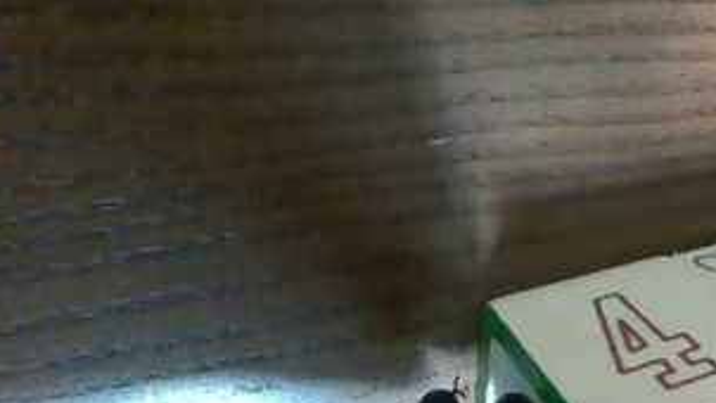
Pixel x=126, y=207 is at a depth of 3.1 in.
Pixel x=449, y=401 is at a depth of 3.6 in.
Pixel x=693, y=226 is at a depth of 4.3 in.
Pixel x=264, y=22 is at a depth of 2.9 in.
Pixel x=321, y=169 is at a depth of 3.3 in.
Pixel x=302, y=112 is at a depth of 3.1 in.
